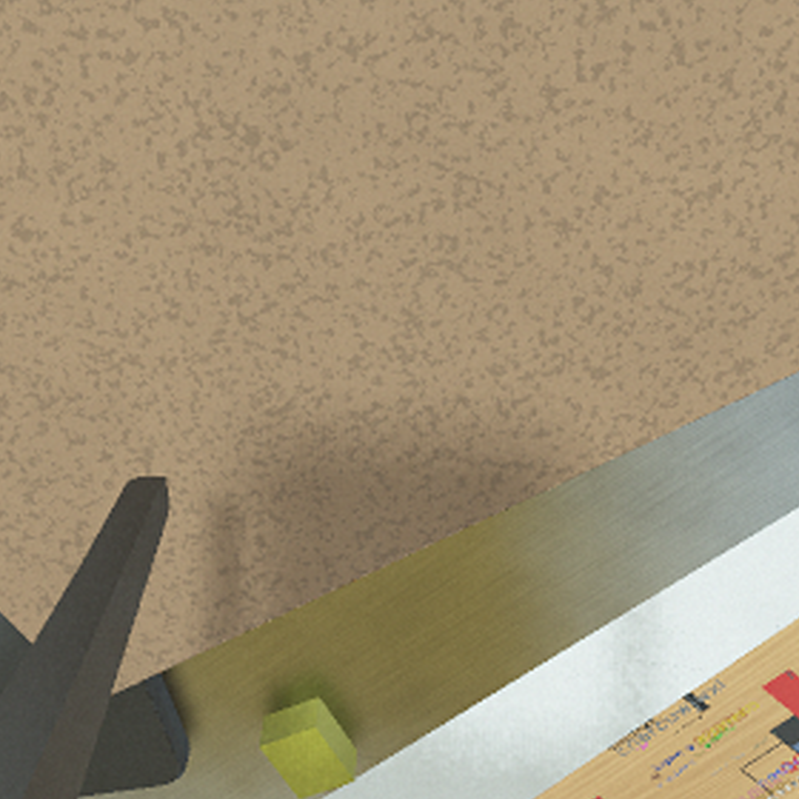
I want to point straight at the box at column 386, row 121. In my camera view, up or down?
up

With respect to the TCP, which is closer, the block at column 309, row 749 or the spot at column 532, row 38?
the spot at column 532, row 38

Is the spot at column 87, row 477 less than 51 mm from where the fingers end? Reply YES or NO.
NO

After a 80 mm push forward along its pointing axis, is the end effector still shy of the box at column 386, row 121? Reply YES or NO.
NO

